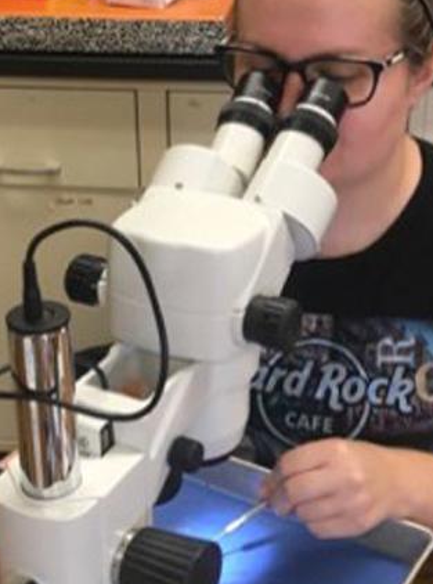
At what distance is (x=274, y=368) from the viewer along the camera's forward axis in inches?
43.6

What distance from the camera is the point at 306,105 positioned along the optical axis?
0.74 metres

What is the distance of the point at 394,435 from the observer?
1.09 m

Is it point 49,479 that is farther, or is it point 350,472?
point 350,472

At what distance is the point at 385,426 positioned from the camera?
3.57 ft

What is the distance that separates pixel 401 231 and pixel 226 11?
102cm

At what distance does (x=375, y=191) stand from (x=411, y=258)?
0.25 ft

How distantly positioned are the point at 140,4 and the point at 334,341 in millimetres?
1131

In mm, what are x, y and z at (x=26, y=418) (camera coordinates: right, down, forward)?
(-100, 66, 567)

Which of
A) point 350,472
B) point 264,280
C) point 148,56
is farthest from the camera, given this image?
point 148,56

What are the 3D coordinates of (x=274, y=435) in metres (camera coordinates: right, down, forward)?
(0.06, 0.15, 1.12)

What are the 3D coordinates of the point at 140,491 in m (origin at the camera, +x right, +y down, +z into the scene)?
(-0.04, 0.11, 0.61)

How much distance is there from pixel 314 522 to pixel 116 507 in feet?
0.80

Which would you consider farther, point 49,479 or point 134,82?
point 134,82

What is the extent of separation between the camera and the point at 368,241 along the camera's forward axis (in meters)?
1.07

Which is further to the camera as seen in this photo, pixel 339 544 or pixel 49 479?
pixel 339 544

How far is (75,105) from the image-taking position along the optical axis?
78.7 inches

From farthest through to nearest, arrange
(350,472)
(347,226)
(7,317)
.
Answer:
(347,226) > (350,472) > (7,317)

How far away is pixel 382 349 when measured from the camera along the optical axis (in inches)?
42.2

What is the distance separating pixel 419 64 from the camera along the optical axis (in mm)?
979

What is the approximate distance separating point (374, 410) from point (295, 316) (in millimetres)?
472

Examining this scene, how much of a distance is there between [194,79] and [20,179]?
40 cm

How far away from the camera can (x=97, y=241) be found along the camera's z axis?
2.04 m
